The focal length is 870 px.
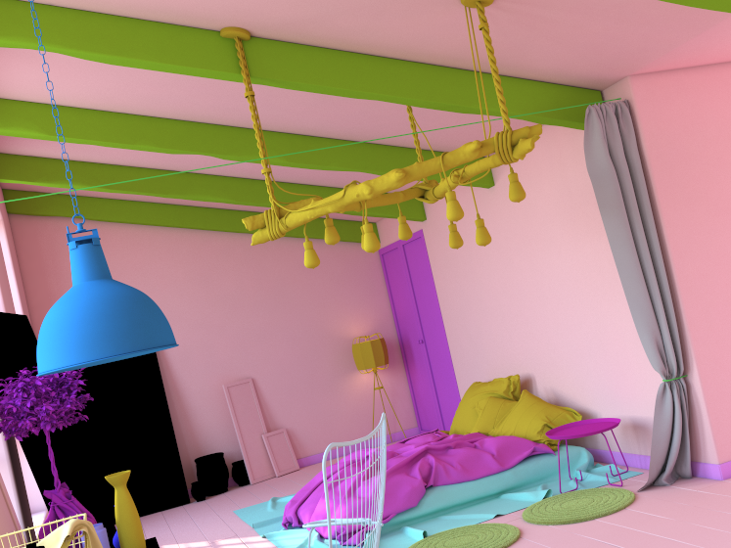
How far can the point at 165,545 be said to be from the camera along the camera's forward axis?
26.7ft

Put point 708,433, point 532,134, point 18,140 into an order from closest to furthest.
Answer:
point 532,134 < point 708,433 < point 18,140

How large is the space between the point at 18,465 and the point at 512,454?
3870 mm

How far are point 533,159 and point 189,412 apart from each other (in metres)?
5.62

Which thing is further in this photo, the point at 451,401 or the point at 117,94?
the point at 451,401

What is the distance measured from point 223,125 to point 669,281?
13.0 feet

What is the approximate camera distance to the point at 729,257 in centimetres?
623

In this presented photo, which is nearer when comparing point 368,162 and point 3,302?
point 3,302

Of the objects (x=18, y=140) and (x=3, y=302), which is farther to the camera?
(x=18, y=140)

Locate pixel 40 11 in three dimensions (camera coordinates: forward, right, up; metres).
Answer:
(5.35, -1.96, 1.58)

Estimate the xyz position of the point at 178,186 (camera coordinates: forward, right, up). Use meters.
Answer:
(9.29, -1.98, 0.93)

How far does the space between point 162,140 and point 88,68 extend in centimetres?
115

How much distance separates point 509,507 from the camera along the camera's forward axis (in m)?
6.59

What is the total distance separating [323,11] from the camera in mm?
5309

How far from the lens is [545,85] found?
6327mm

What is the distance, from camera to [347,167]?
7.93 metres

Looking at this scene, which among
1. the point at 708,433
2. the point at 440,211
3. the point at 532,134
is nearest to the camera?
the point at 532,134

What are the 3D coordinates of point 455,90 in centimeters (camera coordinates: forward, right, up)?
(611, 63, 128)

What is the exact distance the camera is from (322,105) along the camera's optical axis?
7.03m

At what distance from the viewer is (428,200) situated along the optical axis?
20.4 ft

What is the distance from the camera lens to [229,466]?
1092cm

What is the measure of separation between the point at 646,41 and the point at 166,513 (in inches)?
290

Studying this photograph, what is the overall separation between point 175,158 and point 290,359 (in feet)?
11.5
